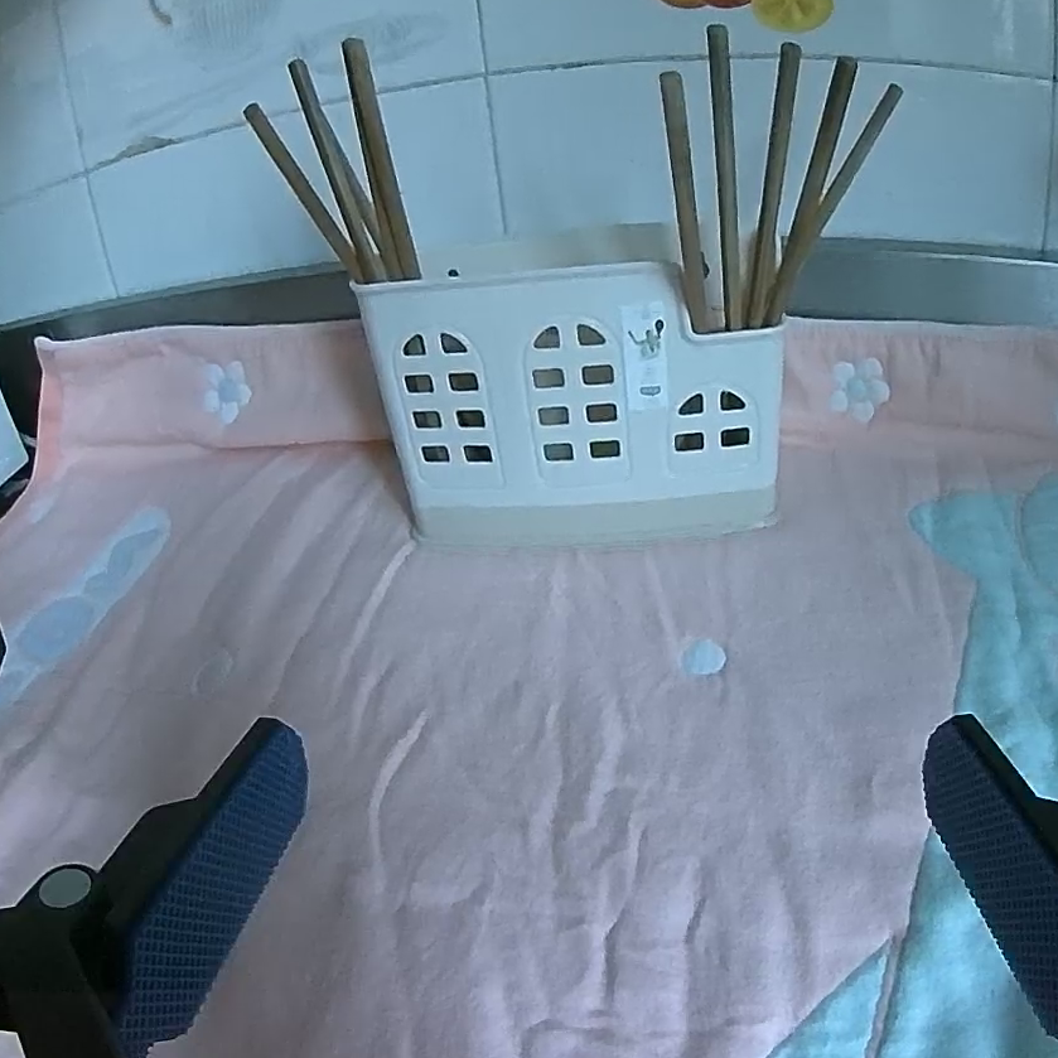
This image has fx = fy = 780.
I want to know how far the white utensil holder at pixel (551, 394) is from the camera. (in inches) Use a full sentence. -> The range from the camera to the white utensil holder at pixel (551, 394) is 13.7 in.
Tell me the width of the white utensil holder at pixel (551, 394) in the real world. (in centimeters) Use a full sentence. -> Edge to edge, the white utensil holder at pixel (551, 394) spans 18.7 cm.
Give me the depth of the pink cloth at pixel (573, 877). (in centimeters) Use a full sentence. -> The range from the camera to the pink cloth at pixel (573, 877) is 23.9 cm.
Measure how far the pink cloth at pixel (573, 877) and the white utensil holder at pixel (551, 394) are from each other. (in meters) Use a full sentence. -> The 3D distance between the pink cloth at pixel (573, 877) and the white utensil holder at pixel (551, 394) comes to 0.206 m.
